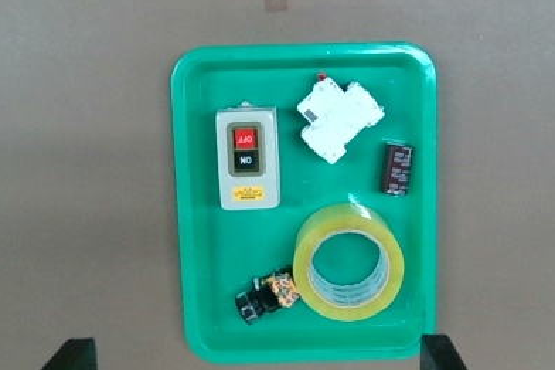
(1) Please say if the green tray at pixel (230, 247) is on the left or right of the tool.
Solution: left
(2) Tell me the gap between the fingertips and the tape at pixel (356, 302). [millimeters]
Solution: 410 millimeters
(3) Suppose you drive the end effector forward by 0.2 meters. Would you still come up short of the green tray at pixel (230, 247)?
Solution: yes
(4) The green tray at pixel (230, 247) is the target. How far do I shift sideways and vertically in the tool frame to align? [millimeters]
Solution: 61 millimeters to the left, 91 millimeters down
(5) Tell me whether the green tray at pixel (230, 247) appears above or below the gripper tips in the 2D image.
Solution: above
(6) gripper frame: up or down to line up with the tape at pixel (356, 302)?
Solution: down
